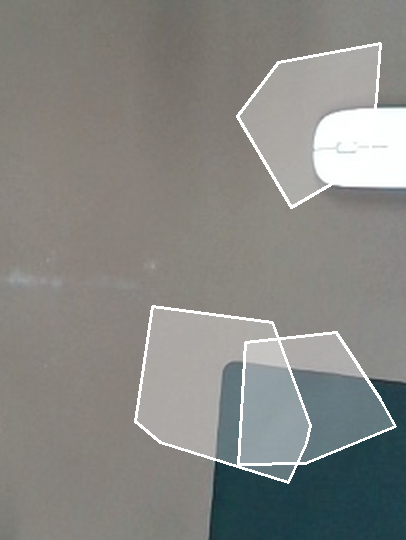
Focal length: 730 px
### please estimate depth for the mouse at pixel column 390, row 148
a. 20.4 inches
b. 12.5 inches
a

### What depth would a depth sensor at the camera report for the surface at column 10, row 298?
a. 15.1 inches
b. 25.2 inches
b

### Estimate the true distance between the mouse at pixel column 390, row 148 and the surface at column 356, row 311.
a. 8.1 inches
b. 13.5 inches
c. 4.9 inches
c

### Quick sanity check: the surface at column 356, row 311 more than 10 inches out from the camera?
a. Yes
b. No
a

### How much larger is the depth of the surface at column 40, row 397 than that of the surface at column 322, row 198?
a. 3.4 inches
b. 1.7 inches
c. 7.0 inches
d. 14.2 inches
a

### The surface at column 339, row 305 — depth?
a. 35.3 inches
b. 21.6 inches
b

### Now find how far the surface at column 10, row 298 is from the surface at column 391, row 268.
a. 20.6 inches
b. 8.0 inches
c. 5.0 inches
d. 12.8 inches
d

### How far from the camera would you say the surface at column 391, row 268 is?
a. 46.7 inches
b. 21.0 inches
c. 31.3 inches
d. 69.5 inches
b

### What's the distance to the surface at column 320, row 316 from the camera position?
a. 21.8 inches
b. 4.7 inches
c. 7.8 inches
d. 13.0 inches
a

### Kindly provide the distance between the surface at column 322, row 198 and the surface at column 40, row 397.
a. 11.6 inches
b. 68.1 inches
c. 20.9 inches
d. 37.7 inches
a

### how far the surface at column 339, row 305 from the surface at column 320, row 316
0.7 inches

